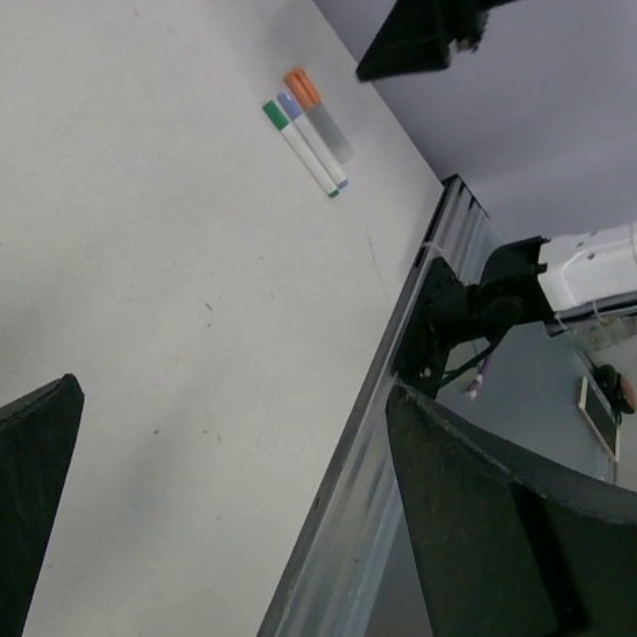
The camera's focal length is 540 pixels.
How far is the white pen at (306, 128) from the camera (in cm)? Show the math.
Actual size ≈ 12.4 cm
Endpoints: (281, 91), (345, 186)
Apparent size = √((345 − 281)² + (186 − 91)²) = 115 px
Distance = focal length × actual size / apparent size = 540 × 12.4 / 115 = 58.2 cm
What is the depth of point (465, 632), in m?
0.094
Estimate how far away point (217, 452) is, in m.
0.414
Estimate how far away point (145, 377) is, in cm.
39.1
